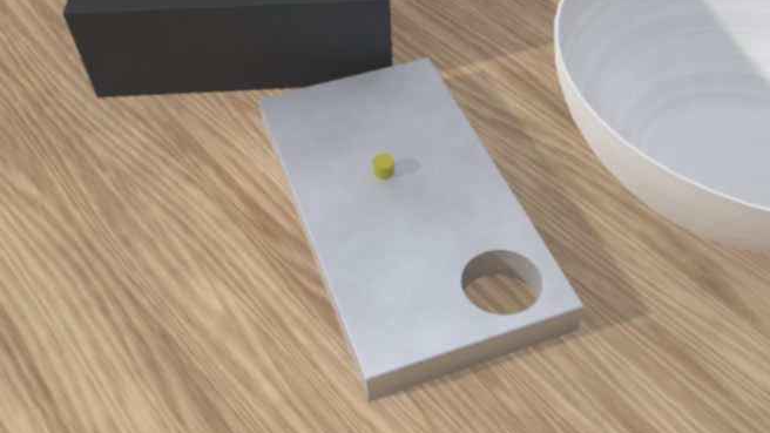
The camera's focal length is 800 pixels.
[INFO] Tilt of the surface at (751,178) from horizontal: 0 degrees
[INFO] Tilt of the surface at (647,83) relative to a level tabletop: 43 degrees
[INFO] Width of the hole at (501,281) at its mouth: 3 centimeters
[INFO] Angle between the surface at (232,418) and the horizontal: 0 degrees
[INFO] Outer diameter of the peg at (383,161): 1 centimeter
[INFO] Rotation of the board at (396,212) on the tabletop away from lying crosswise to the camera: 71 degrees
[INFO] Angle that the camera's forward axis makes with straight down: 41 degrees
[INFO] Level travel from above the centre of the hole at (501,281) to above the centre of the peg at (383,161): 8 centimeters
